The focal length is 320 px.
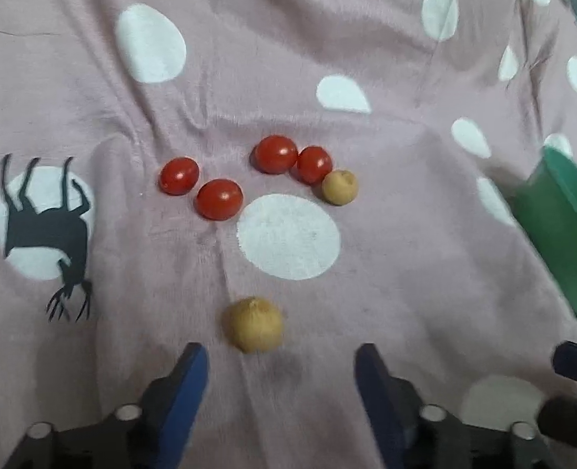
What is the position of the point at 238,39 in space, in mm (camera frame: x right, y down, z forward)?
(-44, -177, 251)

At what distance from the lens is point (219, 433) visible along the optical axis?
0.395ft

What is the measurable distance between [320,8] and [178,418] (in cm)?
32.5

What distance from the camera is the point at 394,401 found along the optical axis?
0.078 meters

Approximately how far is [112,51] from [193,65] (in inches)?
2.59

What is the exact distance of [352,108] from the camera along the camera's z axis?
311 mm

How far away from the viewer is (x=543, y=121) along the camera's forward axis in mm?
390

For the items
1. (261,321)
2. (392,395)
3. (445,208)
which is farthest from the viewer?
(445,208)

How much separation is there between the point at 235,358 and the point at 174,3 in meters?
0.271

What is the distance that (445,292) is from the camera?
0.200 m

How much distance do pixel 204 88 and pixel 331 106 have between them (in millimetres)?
125

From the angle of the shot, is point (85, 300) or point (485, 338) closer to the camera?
point (85, 300)

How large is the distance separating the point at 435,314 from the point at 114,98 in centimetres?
25.6

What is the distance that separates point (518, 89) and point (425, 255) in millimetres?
428

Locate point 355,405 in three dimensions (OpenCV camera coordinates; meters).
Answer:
(0.033, 0.083, 0.140)

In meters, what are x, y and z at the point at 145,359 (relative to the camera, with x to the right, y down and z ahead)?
(-0.062, 0.053, 0.122)

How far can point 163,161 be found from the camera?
21.7 cm

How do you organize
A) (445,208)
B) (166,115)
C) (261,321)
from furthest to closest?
1. (445,208)
2. (166,115)
3. (261,321)

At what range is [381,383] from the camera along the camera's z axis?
87 millimetres

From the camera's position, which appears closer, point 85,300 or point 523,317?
point 85,300

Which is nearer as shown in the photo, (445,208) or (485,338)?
(485,338)

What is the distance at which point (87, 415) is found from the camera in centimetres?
11.2

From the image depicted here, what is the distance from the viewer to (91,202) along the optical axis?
0.172m
